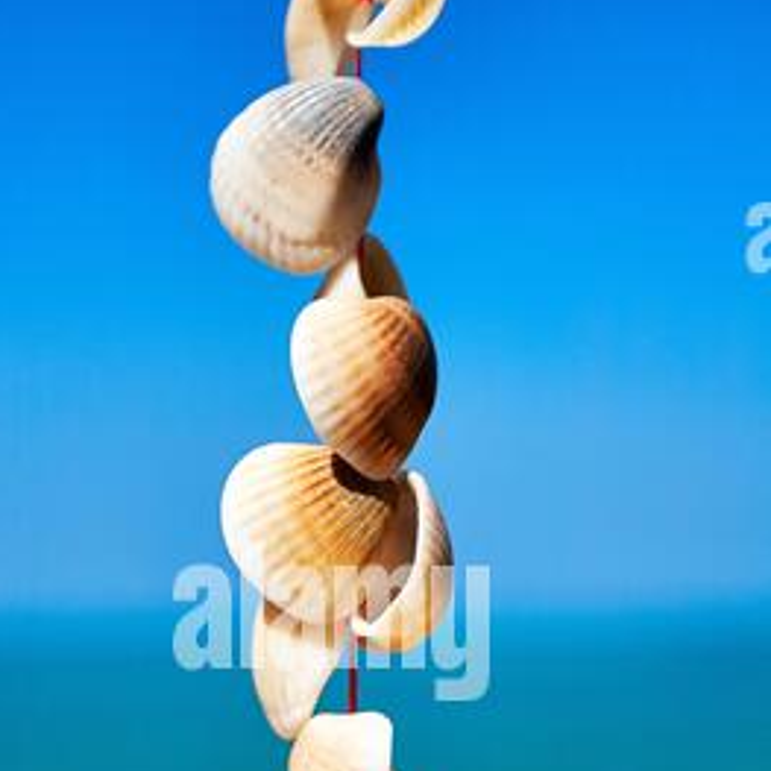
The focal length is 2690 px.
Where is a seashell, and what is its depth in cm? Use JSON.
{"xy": [300, 174], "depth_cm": 43.0}
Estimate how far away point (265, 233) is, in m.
0.435
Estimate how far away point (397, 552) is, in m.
0.447
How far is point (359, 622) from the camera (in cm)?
43.9
